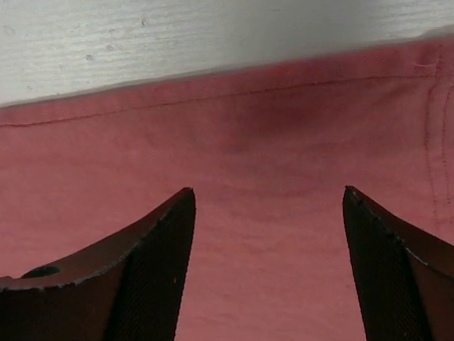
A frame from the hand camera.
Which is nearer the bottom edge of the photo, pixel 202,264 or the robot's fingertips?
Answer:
Pixel 202,264
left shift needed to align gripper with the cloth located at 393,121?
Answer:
No
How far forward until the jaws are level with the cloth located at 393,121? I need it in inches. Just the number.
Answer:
0.8
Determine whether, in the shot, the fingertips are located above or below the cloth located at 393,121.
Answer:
Below
